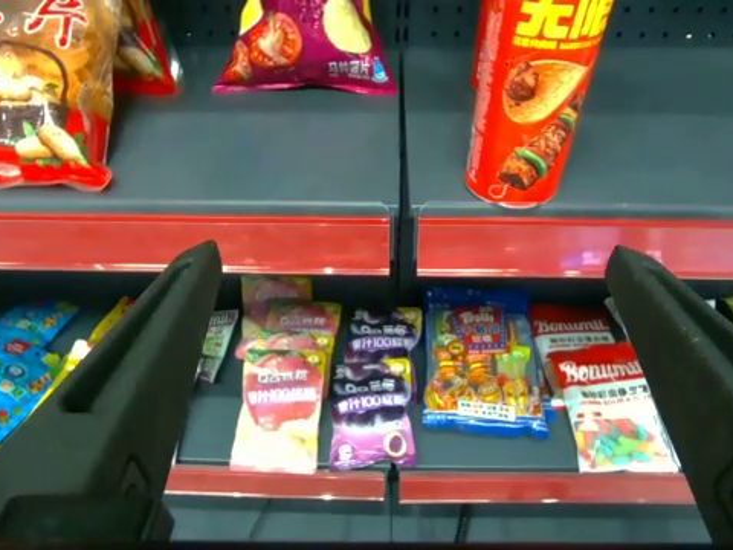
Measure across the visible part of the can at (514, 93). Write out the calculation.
Real span ≈ 6.0 cm
Opposite edges: (478, 85), (580, 108)
Apparent span = √((580 − 478)² + (108 − 85)²) = 105 px
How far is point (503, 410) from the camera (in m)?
0.640
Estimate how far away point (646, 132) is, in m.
0.386
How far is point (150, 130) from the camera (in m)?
0.400
